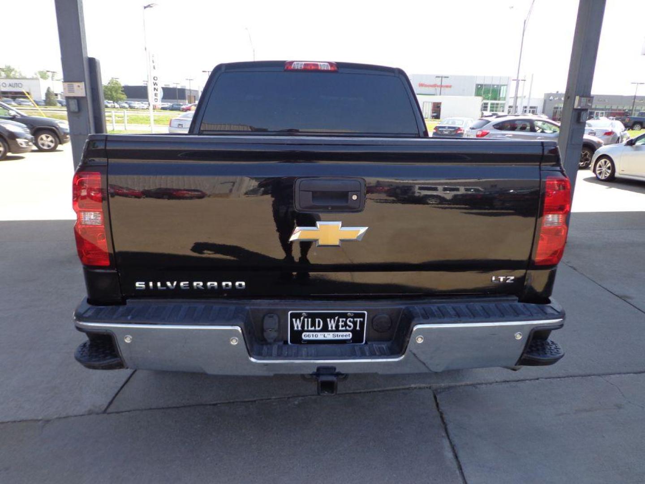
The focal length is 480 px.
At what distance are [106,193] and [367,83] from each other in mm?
2460

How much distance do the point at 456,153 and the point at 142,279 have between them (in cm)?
163

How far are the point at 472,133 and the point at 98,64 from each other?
13.8 m

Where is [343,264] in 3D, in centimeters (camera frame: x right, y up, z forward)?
(10, -11, 233)

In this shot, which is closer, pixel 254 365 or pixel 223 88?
pixel 254 365

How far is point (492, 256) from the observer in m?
2.38

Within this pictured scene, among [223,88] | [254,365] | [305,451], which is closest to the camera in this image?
[254,365]

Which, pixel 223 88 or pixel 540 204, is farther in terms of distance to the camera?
pixel 223 88

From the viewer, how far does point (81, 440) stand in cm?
277

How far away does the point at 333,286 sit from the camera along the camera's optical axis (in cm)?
239

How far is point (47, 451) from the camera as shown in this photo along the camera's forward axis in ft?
8.74

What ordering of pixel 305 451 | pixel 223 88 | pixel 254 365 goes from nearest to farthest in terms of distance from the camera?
1. pixel 254 365
2. pixel 305 451
3. pixel 223 88

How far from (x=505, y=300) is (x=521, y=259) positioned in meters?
0.22

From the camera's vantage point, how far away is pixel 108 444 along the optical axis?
2732mm

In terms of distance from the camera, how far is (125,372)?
3533 millimetres

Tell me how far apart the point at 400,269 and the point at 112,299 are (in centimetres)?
143

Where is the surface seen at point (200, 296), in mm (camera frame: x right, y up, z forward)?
(-605, -270, 2359)

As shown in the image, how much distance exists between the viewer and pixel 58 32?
5.60 meters

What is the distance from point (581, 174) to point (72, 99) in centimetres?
1481

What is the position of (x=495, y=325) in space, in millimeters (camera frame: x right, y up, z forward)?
(834, -403, 2297)

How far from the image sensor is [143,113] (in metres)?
51.9

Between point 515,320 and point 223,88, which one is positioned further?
point 223,88

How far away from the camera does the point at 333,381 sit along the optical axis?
2.34 m
